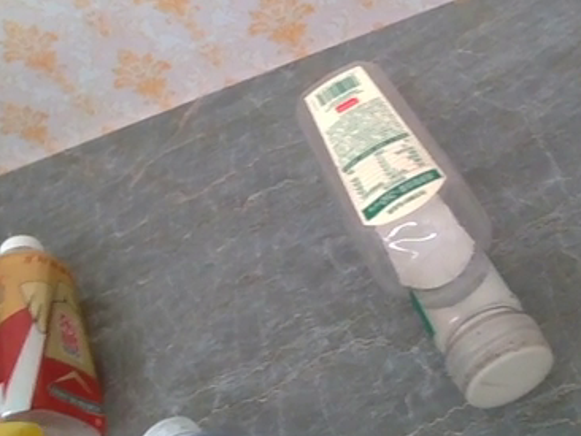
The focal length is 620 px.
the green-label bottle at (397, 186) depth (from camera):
11 inches
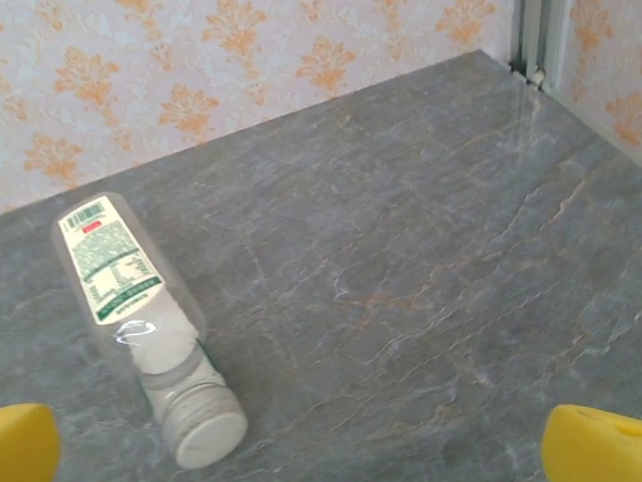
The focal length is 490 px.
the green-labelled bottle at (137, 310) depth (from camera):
10 inches
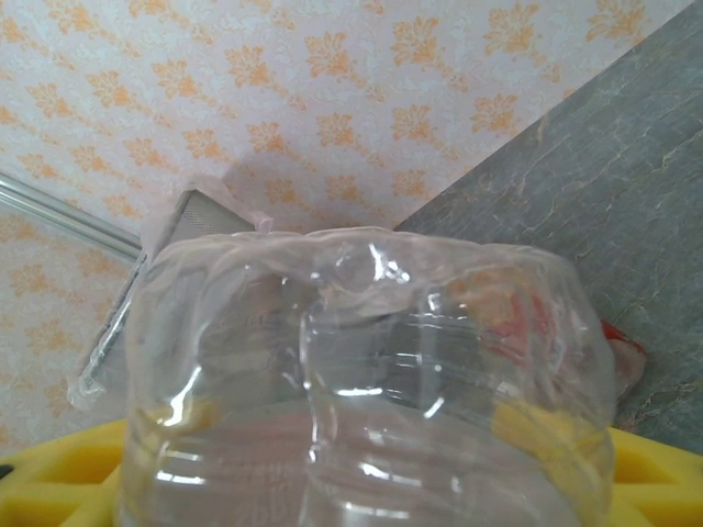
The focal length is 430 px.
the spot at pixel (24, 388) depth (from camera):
23 inches
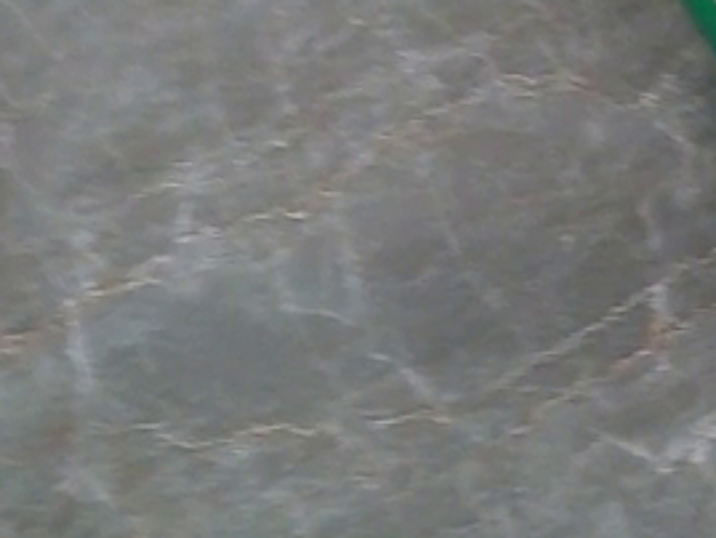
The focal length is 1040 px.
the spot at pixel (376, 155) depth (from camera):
10 inches
